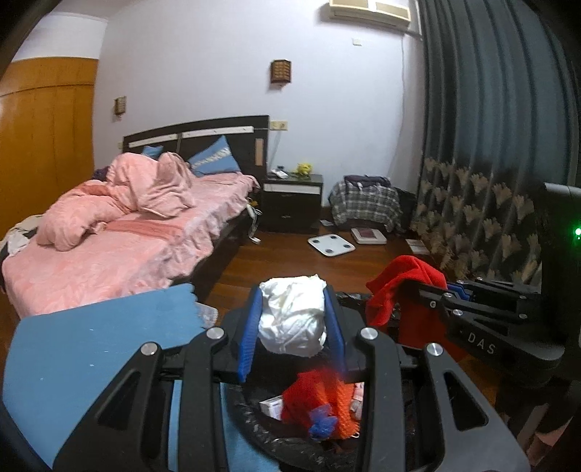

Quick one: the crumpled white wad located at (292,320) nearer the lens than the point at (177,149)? yes
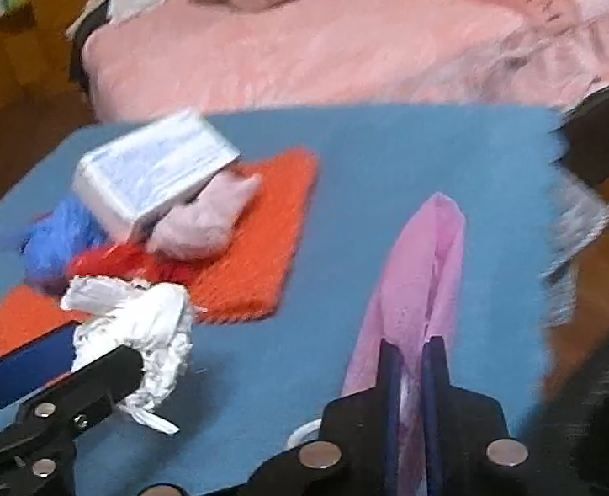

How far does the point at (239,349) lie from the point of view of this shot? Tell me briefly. 0.9 ft or so.
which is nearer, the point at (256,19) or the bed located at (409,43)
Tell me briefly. The bed located at (409,43) is closer to the camera.
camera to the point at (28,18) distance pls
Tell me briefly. Around 8.7 ft.
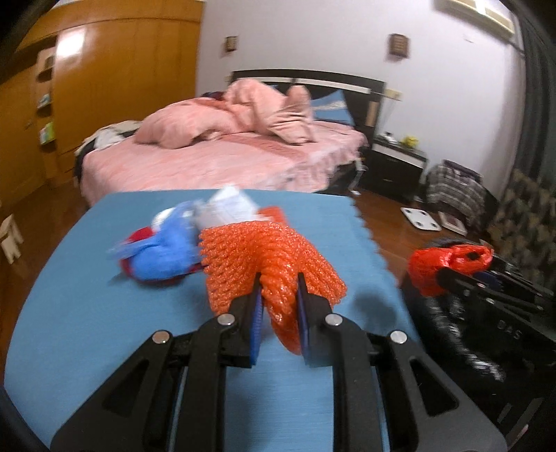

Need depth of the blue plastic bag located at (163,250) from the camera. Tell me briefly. Around 0.6 ft.
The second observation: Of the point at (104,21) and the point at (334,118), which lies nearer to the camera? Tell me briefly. That's the point at (334,118).
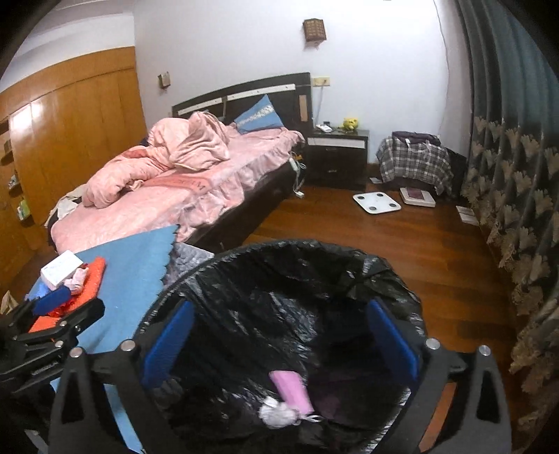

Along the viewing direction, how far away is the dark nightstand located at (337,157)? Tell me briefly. About 5.1 ft.
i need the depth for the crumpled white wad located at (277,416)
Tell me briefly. Depth: 0.8 ft.
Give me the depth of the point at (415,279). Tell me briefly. Maybe 2.8 ft.
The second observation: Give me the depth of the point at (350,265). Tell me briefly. 1.0 ft.
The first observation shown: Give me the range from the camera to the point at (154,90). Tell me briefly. It's about 6.0 ft away.
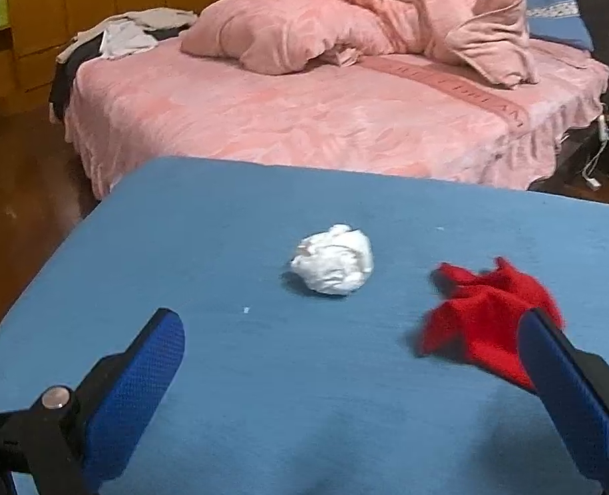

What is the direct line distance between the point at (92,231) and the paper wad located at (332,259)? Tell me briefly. About 0.8 ft.
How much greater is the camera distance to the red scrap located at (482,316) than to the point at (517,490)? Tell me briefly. Around 0.2 ft deeper.
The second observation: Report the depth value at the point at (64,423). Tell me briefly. I'd estimate 0.5 ft.
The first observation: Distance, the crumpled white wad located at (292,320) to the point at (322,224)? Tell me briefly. Just about 6.7 ft.
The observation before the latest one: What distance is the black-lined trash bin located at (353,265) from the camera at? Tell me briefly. The depth is 0.9 ft.
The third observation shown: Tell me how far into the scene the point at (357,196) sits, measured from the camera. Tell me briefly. It's 5.4 ft away.
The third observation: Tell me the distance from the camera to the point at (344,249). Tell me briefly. Estimated at 1.0 ft.
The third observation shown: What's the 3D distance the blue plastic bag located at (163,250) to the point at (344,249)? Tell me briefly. 0.8 ft or so.
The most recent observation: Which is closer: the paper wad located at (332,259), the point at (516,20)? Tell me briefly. Going with the paper wad located at (332,259).
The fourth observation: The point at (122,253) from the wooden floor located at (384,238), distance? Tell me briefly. It comes to 4.0 ft.
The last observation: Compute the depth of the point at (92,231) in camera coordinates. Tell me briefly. The camera is 1.2 ft from the point at (92,231).
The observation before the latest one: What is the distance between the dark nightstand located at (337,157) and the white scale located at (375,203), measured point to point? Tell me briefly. About 1.5 ft, straight-line.
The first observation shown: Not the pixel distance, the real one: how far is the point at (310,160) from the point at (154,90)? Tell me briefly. About 6.8 ft apart.
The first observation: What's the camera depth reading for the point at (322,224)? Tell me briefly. Maybe 7.0 ft.
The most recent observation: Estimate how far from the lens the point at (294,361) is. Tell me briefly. The camera is 0.8 ft from the point at (294,361).
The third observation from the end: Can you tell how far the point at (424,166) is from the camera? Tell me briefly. It's 4.6 ft away.
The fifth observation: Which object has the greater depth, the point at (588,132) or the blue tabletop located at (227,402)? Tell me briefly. The point at (588,132), by depth.
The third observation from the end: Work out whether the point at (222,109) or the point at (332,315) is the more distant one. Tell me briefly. The more distant is the point at (222,109).
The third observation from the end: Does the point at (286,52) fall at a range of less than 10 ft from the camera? yes
